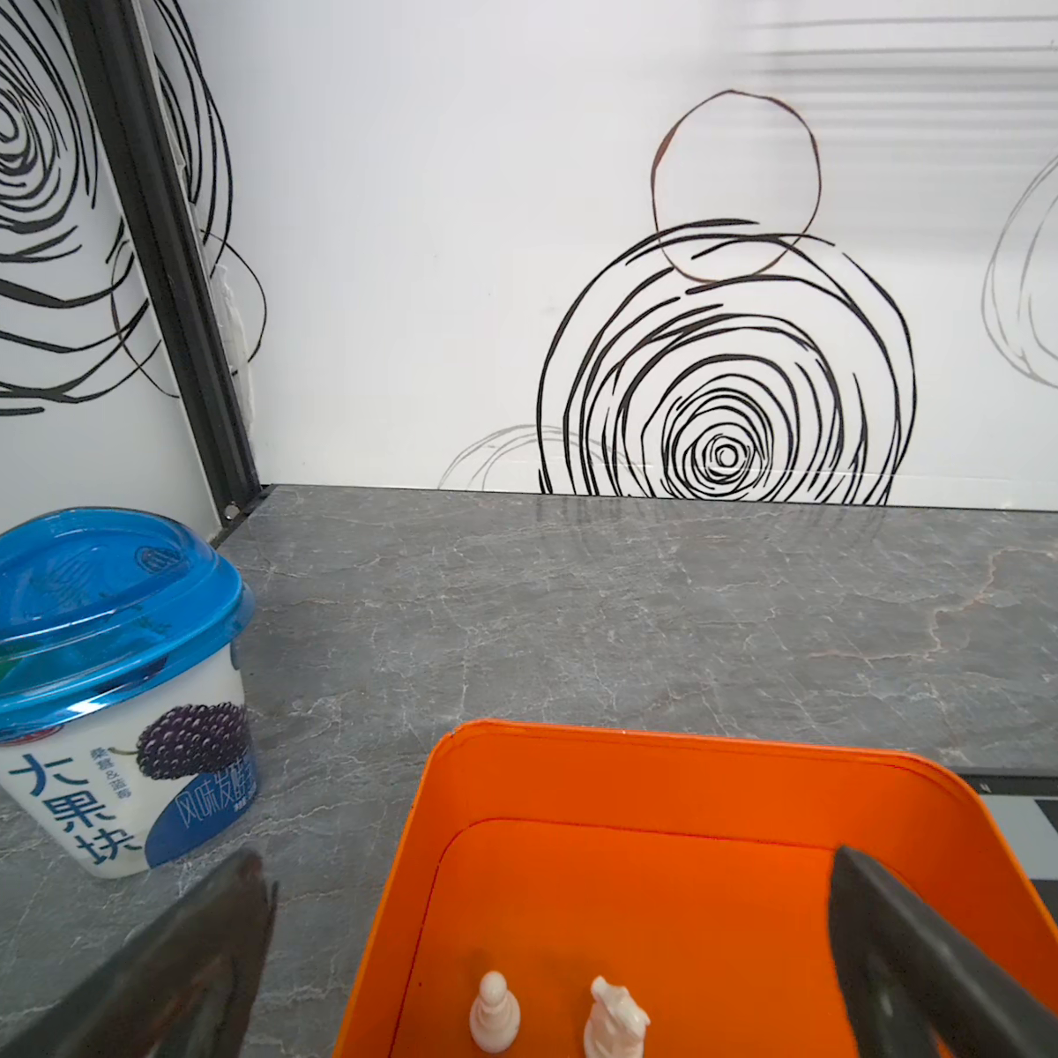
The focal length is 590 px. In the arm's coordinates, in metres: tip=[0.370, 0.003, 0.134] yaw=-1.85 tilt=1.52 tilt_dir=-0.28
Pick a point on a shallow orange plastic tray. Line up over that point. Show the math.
Shallow orange plastic tray: pixel (672, 741)
Going straight down, the gripper lands: below the picture
Offset right in the picture ≈ 0.044 m
Offset up in the picture ≈ 0.093 m
Picture right, in the arm's axes = (cos(yaw), sin(yaw)) = (cos(-1.85), sin(-1.85)) = (-0.276, -0.961)
Picture up, in the arm's axes = (-sin(yaw), cos(yaw)) = (0.961, -0.276)
Move = offset right × picture right + offset up × picture up = 0.044 × (-0.276, -0.961) + 0.093 × (0.961, -0.276) = (0.077, -0.068) m
Target = tip + move = (0.370, 0.003) + (0.077, -0.068) = (0.447, -0.065) m
Distance to move = √(0.077² + (-0.068)²) = 0.103 m
Lined up to begin with (within 0.02 m)? 0.103 ≥ 0.02, so no
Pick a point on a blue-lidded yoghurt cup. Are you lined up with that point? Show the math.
Blue-lidded yoghurt cup: pixel (77, 697)
Going straight down, the gripper lands: below the picture
Offset right in the picture ≈ -0.138 m
Offset up in the picture ≈ 0.073 m
Picture right, in the arm's axes = (cos(yaw), sin(yaw)) = (cos(-1.85), sin(-1.85)) = (-0.276, -0.961)
Picture up, in the arm's axes = (-sin(yaw), cos(yaw)) = (0.961, -0.276)
Move = offset right × picture right + offset up × picture up = -0.138 × (-0.276, -0.961) + 0.073 × (0.961, -0.276) = (0.108, 0.112) m
Target = tip + move = (0.370, 0.003) + (0.108, 0.112) = (0.478, 0.115) m
Distance to move = √(0.108² + 0.112²) = 0.156 m
Lined up (within 0.02 m)? 0.156 ≥ 0.02, so no
